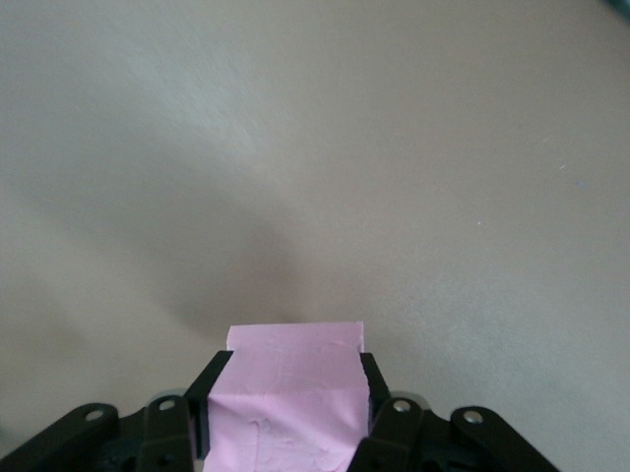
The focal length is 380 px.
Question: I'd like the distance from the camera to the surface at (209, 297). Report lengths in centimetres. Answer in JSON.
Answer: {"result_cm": 25.2}

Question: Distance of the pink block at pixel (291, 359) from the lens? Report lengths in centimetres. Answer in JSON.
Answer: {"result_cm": 16.0}

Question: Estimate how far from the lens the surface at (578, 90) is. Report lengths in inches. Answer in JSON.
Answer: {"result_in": 9.4}

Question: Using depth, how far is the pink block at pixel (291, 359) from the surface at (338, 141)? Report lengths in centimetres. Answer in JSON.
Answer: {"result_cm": 14.1}

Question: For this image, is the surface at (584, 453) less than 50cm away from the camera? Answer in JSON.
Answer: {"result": true}

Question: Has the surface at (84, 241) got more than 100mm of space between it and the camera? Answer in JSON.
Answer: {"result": true}

